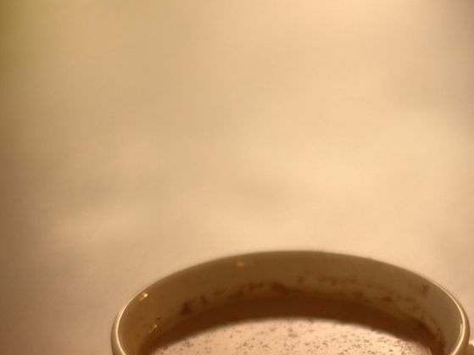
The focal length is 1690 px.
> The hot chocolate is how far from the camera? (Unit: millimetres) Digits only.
446
